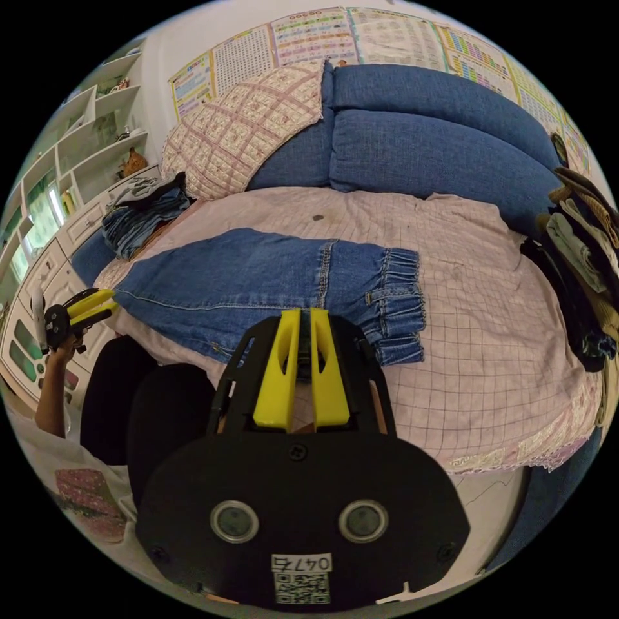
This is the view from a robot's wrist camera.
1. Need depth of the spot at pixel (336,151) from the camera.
It's roughly 0.718 m from the lens.
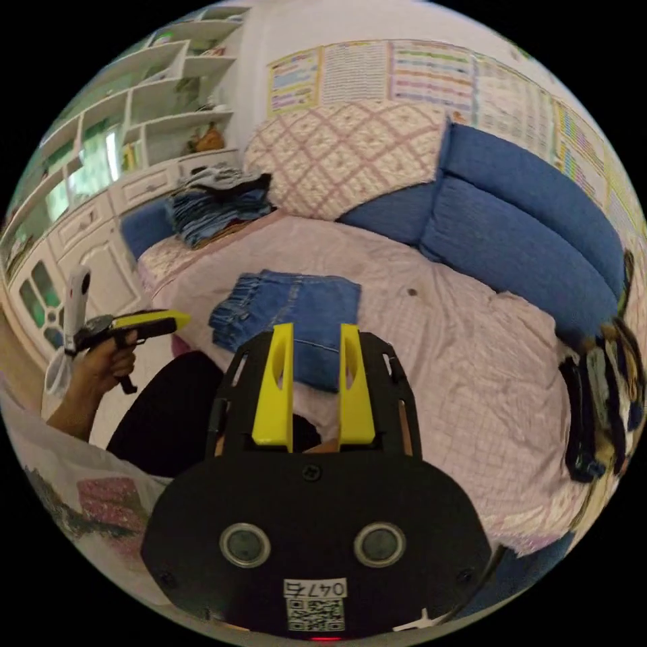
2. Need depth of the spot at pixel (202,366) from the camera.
It's roughly 0.464 m from the lens.
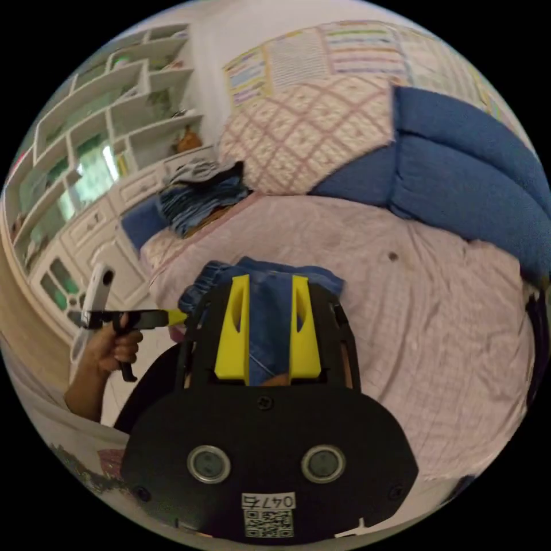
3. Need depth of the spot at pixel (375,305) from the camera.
It's roughly 0.420 m from the lens.
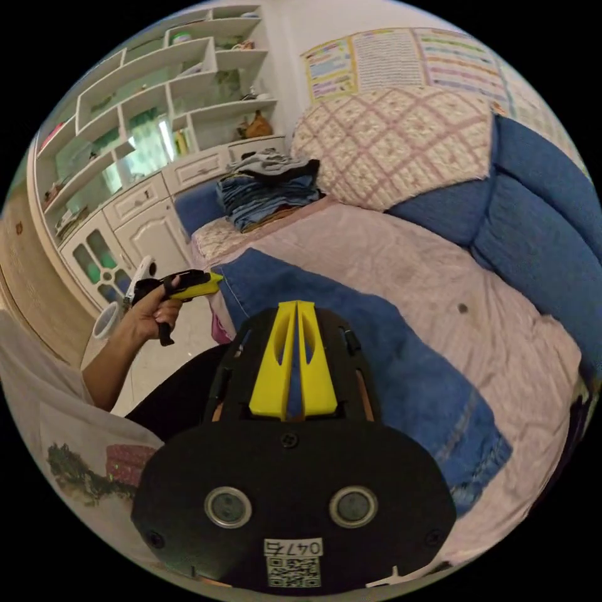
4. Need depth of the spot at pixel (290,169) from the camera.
It's roughly 0.997 m from the lens.
